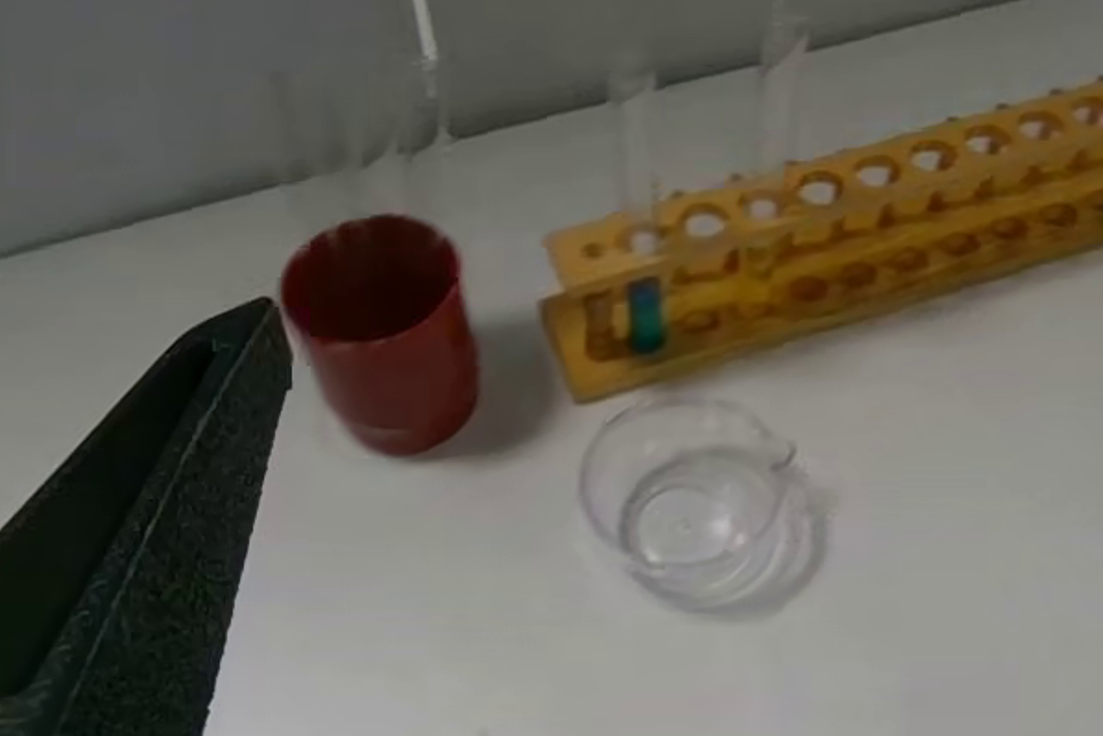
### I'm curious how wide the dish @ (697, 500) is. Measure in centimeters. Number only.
9.6

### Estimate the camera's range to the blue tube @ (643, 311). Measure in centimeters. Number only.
57.5

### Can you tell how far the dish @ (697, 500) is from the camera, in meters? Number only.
0.544

